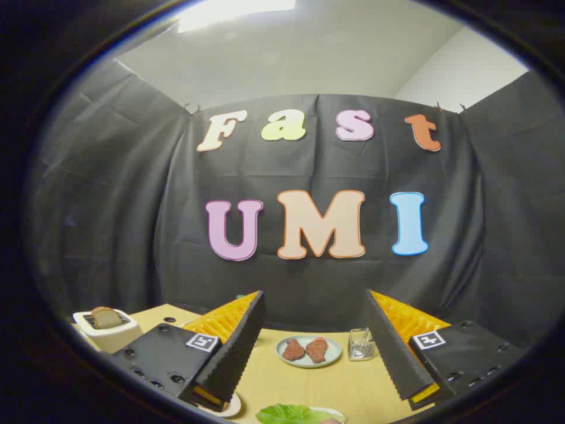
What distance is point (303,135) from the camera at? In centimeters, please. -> Roughly 83.2 cm.
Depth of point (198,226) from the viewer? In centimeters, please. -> It's roughly 86.1 cm from the lens.
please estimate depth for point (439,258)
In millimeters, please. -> 590 mm, roughly.
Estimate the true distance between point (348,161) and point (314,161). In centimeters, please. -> Best guess: 14.6 cm.
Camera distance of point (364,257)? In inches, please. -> Roughly 26.9 in from the viewpoint.
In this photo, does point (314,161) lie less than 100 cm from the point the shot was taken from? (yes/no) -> Yes.
